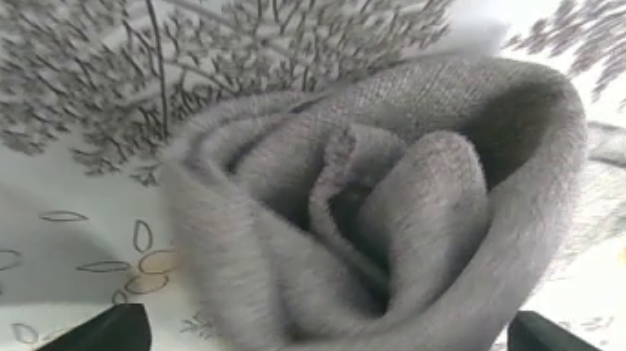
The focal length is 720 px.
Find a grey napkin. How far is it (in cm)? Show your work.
Location: (368, 225)
Edge pixels: (188, 123), (510, 318)
Span in pixels = √((510 − 188)² + (318 − 123)²) = 376 px
Real span ≈ 6.3 cm
Depth = focal length × real span / span in pixels = 720 × 6.3 / 376 = 12.1 cm
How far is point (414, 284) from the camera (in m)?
0.117
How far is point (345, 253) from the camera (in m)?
0.123
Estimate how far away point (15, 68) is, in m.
0.093
